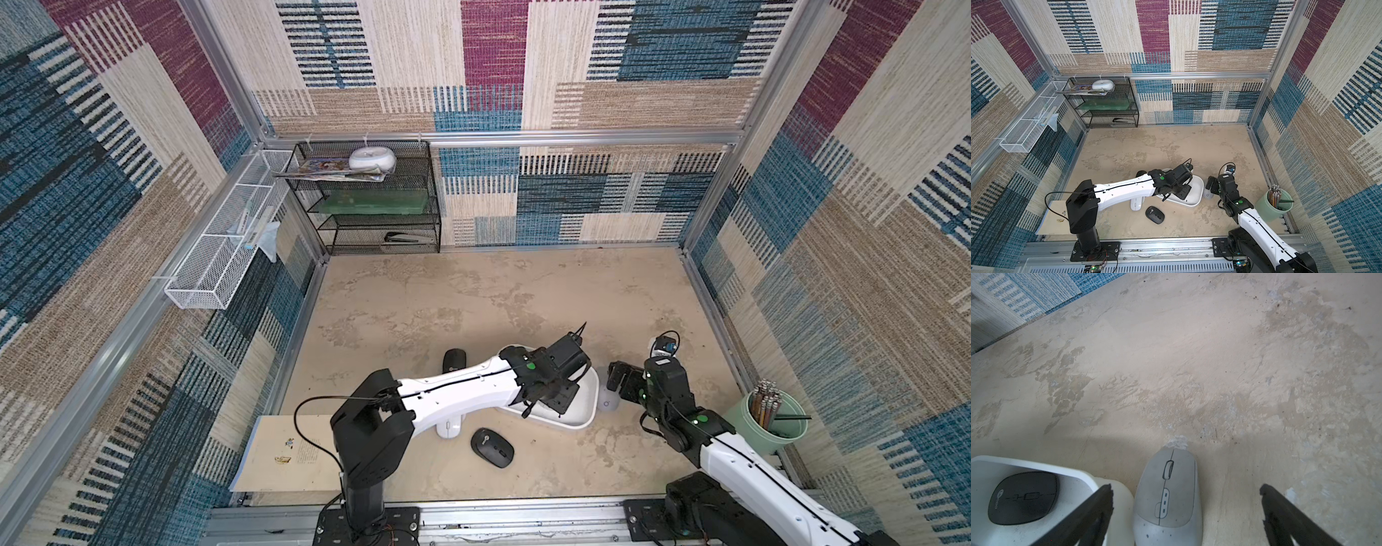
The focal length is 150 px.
Query: With respect to the gripper, is the grey mouse at pixel (x=1166, y=497) located on the left or on the right? Tell me briefly.
Result: I'd say left.
Query: How far should I advance the hand so its fingertips are level with the grey mouse at pixel (x=1166, y=497)? Tell me briefly.
Result: Still 1.2 inches.
